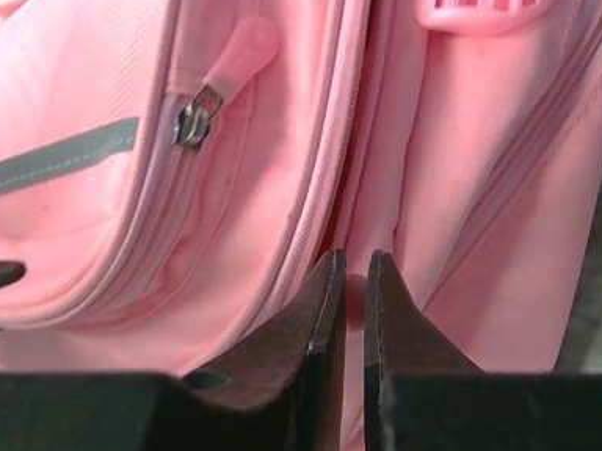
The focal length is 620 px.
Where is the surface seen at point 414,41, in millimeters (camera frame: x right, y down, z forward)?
(32, -52, 170)

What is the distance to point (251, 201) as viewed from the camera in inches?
7.05

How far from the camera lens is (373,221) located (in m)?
0.172

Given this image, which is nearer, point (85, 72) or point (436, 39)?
point (436, 39)

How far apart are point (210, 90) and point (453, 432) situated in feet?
0.496

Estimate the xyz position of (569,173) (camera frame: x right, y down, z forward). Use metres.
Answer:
(0.083, -0.016, 0.181)

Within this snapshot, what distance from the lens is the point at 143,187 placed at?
172 millimetres

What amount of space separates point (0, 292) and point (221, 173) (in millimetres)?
82

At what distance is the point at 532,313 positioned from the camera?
0.198m

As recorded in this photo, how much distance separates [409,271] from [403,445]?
14.8cm

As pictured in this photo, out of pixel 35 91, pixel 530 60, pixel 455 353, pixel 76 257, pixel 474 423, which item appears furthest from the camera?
pixel 35 91

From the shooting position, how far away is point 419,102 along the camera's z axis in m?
0.174

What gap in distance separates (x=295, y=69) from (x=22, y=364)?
0.144 meters

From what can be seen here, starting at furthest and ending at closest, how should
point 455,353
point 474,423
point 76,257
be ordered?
point 76,257
point 455,353
point 474,423

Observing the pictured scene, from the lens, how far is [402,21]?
0.171 meters

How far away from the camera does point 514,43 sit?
16.6cm

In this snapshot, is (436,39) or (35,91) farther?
(35,91)

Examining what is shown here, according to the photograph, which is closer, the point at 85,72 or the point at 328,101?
the point at 328,101

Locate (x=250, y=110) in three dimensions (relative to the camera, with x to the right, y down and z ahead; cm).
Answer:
(-1.4, -3.3, 17.9)

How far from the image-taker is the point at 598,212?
21.1cm

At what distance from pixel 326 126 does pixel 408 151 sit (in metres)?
0.026

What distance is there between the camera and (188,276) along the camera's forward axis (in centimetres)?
19.0

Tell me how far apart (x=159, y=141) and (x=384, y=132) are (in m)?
0.061
